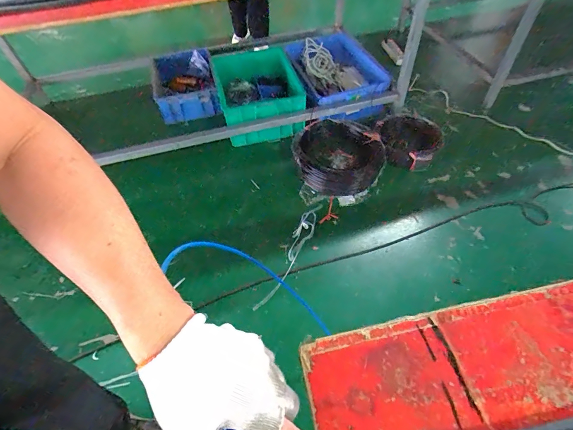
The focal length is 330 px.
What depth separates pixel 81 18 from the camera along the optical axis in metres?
1.056

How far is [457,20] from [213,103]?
148.1cm

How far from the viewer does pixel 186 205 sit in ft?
5.389

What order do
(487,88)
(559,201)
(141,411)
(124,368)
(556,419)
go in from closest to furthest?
(556,419) < (141,411) < (124,368) < (559,201) < (487,88)

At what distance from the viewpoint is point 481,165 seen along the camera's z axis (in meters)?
1.373

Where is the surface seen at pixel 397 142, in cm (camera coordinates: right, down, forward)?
(50.6, -32.9, 148.5)

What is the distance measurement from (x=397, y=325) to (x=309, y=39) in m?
1.874

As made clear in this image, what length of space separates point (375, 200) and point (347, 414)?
1.171m

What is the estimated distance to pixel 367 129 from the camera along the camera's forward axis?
1.541 m

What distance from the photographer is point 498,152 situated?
4.524 ft

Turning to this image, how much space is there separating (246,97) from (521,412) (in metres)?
1.820

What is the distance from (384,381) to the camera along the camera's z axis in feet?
1.041

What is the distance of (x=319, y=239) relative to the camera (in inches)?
51.98

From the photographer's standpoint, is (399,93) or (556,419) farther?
(399,93)

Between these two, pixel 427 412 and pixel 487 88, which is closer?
pixel 427 412

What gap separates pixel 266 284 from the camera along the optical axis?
3.944ft

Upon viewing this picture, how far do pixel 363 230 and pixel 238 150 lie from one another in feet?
2.440

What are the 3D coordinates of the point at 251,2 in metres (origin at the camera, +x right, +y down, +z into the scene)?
(-0.249, -1.494, 2.295)

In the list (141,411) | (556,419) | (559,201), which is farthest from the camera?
(559,201)

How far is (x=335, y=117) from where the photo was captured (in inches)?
62.24

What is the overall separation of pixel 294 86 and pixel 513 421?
1730mm

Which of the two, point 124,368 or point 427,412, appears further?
point 124,368

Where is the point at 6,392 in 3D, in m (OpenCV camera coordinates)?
(-0.459, 0.290, 0.534)
